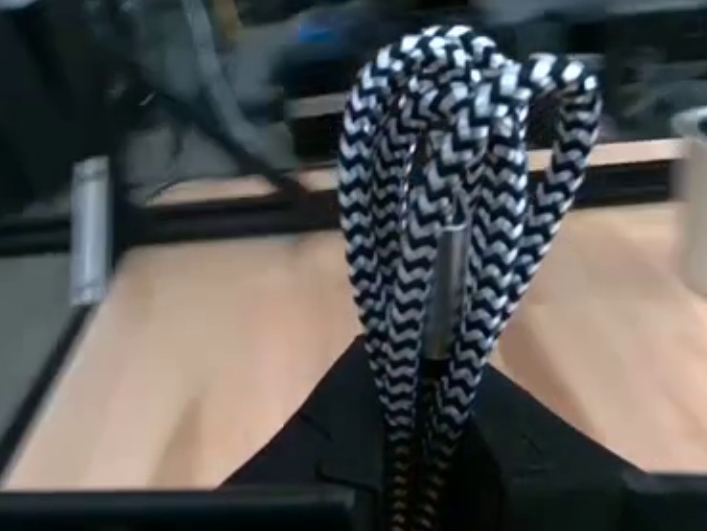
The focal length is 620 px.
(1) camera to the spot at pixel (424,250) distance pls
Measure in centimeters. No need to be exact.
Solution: 7
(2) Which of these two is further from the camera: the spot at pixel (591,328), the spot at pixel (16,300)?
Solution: spot at pixel (16,300)
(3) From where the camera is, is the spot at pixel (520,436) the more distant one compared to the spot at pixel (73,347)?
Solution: No
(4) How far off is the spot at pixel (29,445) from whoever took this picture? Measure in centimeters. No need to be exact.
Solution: 44
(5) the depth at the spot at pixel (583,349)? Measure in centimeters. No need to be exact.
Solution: 49
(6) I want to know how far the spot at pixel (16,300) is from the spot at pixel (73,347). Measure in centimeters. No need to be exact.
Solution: 14
